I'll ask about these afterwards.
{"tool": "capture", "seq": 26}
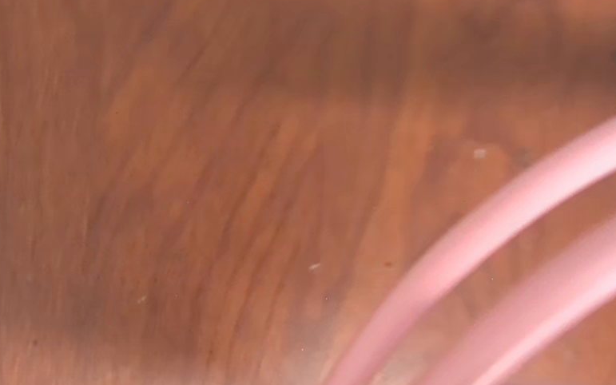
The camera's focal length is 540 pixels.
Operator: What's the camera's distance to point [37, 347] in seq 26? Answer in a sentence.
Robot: Point [37, 347] in seq 26 appears at a camera distance of 13.7 cm.
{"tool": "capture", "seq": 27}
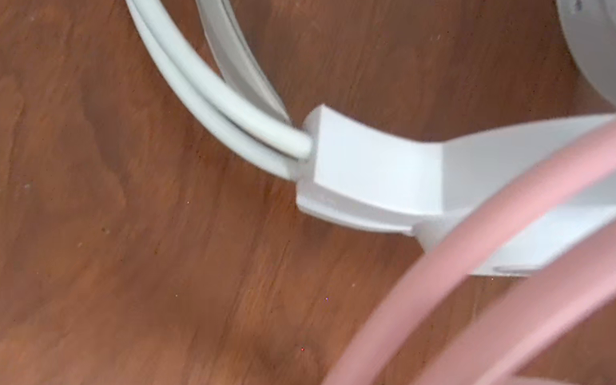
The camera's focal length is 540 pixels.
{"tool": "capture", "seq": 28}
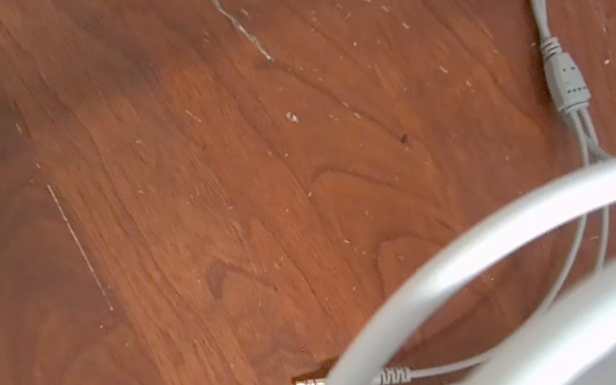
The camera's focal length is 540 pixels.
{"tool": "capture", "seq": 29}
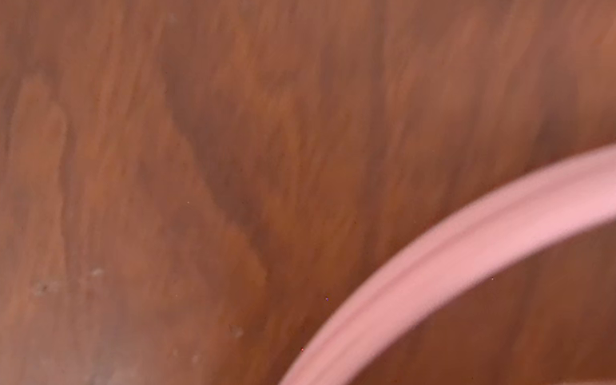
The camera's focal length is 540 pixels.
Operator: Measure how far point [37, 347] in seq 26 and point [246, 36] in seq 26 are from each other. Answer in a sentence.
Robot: The segment joining point [37, 347] in seq 26 and point [246, 36] in seq 26 has a length of 9.4 cm.
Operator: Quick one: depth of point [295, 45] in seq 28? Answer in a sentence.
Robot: Point [295, 45] in seq 28 has a depth from the camera of 25.5 cm.
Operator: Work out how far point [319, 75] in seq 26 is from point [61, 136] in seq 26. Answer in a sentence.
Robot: The estimated distance from point [61, 136] in seq 26 to point [319, 75] in seq 26 is 6.6 cm.
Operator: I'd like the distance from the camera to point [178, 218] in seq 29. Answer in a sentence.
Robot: From where the picture was taken, point [178, 218] in seq 29 is about 9.3 cm away.
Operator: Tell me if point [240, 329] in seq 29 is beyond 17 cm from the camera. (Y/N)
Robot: N
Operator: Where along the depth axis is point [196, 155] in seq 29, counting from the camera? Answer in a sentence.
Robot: Along the camera's viewing axis, point [196, 155] in seq 29 is 9.2 cm out.
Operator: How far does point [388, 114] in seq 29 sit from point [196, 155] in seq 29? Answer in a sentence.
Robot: A straight line from point [196, 155] in seq 29 to point [388, 114] in seq 29 would be 3.2 cm long.
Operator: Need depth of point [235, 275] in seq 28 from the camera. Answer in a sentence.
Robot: The estimated depth of point [235, 275] in seq 28 from the camera is 22.2 cm.
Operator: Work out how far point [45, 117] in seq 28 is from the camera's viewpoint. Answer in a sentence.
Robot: Point [45, 117] in seq 28 is at a depth of 21.8 cm.
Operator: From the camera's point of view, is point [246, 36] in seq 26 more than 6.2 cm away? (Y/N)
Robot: Y
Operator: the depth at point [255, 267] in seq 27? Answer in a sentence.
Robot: The camera depth at point [255, 267] in seq 27 is 18.8 cm.
